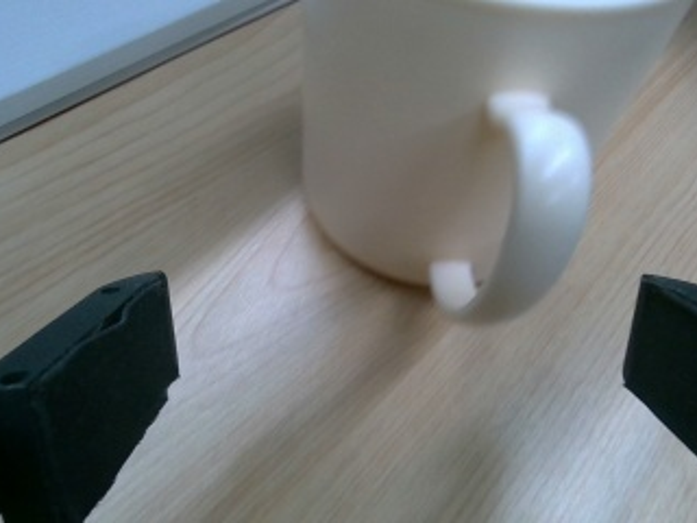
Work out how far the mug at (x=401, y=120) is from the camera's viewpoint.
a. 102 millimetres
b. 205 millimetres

a.

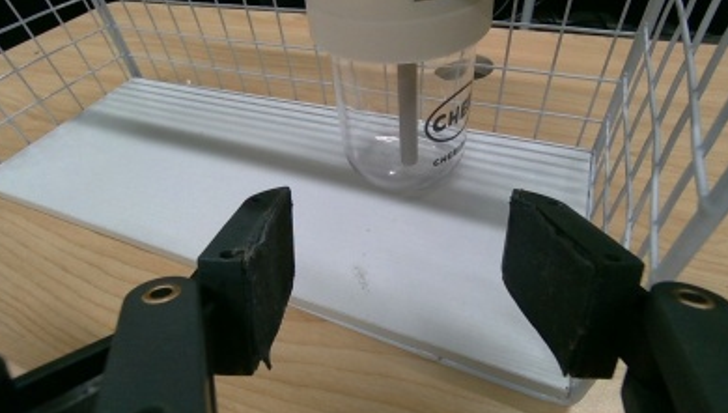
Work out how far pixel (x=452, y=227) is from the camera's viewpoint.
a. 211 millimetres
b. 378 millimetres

a.

